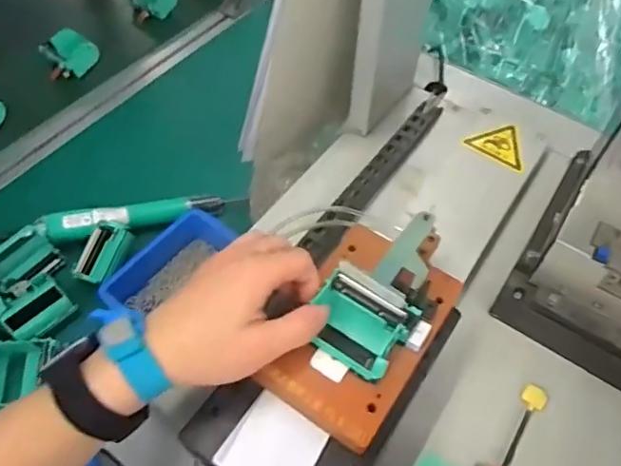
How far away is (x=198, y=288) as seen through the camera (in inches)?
13.90

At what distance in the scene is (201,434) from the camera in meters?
0.371

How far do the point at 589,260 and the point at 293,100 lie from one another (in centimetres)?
34.8

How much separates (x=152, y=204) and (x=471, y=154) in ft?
1.291

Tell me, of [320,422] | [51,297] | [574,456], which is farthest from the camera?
[51,297]

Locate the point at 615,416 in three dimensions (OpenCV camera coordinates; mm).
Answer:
(271, 162, 466)

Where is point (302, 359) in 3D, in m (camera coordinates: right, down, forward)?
(-0.004, 0.087, 0.373)

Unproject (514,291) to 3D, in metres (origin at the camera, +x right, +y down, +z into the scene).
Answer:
(0.184, 0.052, 0.474)

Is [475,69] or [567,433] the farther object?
[475,69]

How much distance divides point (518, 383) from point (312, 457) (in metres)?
0.211

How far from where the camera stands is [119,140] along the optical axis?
0.849m

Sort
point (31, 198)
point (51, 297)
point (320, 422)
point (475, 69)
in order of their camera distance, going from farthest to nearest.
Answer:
1. point (475, 69)
2. point (31, 198)
3. point (51, 297)
4. point (320, 422)

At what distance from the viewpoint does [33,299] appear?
0.589m

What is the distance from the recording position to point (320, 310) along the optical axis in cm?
36.7

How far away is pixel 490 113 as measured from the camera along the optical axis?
64.9 centimetres

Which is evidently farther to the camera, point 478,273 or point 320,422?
point 478,273

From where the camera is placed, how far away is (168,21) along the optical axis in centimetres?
96.2

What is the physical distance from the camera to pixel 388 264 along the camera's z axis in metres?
0.388

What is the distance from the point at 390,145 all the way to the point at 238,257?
298 millimetres

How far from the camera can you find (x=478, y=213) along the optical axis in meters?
0.543

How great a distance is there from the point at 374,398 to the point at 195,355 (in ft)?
0.399

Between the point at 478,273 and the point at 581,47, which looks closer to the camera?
the point at 478,273
